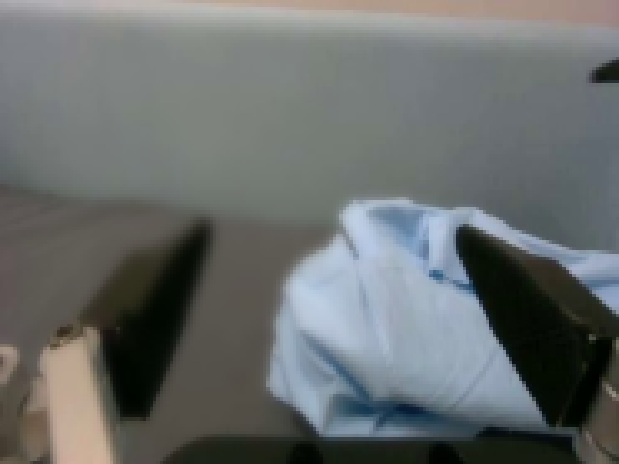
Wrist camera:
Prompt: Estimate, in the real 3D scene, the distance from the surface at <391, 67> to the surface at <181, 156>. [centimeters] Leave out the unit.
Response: 53.2

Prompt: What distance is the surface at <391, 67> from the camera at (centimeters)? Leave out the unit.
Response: 68.7

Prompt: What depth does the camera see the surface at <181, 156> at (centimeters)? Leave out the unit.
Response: 79.8

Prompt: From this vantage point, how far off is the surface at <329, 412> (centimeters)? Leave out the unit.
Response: 28.6

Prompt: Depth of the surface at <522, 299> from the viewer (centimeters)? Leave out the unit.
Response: 9.5

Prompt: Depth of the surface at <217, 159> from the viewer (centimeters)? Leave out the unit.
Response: 79.5

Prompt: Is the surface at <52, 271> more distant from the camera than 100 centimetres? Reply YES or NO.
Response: NO.

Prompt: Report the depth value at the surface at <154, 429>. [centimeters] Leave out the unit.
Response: 32.1

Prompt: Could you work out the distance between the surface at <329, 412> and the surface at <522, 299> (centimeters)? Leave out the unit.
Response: 22.3

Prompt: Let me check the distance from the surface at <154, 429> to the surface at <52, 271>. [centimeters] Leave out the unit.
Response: 34.4

